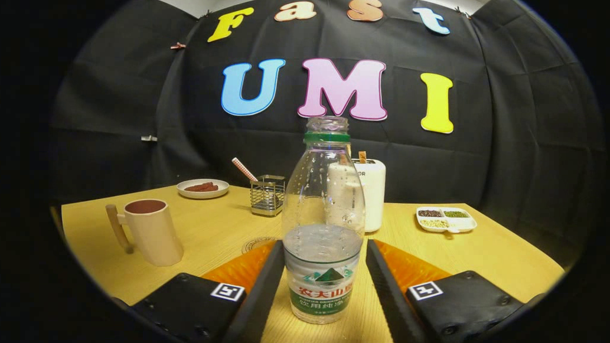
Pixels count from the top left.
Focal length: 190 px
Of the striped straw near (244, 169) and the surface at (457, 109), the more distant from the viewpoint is the surface at (457, 109).
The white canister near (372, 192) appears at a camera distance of 0.353 m.
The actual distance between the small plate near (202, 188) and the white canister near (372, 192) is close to 0.592 m.
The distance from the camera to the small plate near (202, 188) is 0.651 m.
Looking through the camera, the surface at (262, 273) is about 0.097 m away.
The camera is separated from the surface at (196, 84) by 0.854 m.
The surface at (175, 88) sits 0.889 m from the camera.
